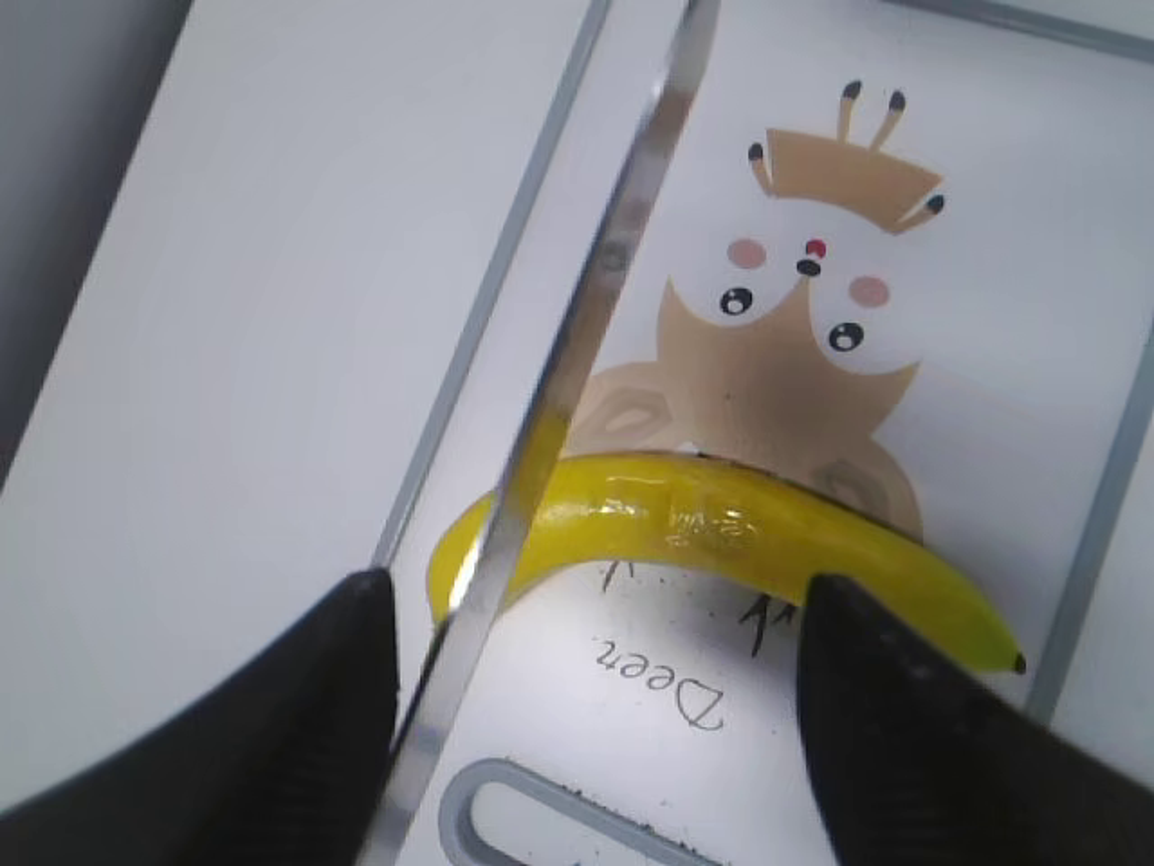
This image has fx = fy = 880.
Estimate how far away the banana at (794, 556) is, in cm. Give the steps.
Real size ≈ 13.2 cm
Edge pixels: (535, 519), (967, 581)
Apparent size = √((967 − 535)² + (581 − 519)²) = 436 px
Distance from the camera = focal length × real size / apparent size = 880 × 13.2 / 436 = 26.6 cm
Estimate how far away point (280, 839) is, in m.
0.080
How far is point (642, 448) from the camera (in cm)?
31.4
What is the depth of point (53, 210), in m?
0.393
